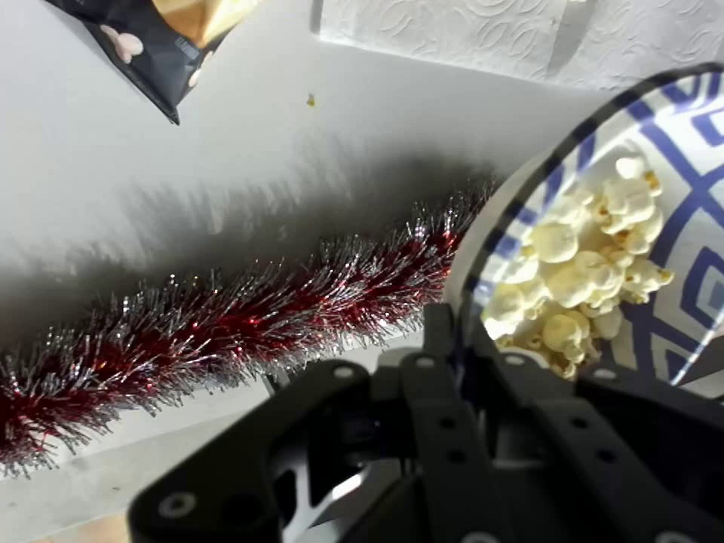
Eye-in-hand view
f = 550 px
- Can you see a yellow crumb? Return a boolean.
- True
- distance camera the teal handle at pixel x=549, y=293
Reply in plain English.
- I can't see the teal handle here.
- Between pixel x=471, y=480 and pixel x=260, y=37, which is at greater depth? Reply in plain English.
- It's pixel x=260, y=37.
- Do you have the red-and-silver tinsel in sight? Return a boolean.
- True
